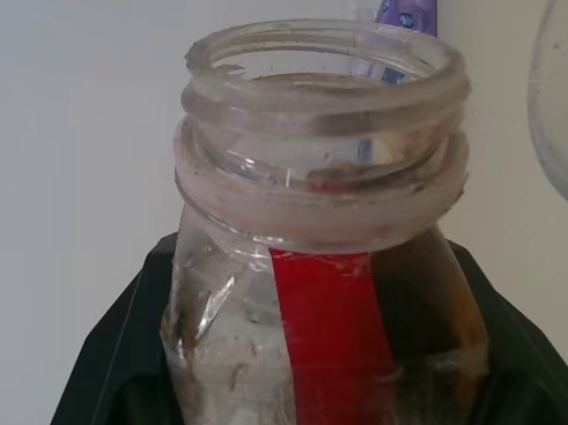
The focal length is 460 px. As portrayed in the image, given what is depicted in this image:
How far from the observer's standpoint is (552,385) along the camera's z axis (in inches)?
2.64

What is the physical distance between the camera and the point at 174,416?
0.06 m

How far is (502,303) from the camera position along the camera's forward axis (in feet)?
0.25

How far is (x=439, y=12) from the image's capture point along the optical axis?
0.59m

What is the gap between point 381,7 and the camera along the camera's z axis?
605mm

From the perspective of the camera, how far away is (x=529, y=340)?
7.3cm

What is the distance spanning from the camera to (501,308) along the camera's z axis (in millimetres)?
76

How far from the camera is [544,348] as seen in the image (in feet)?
0.24
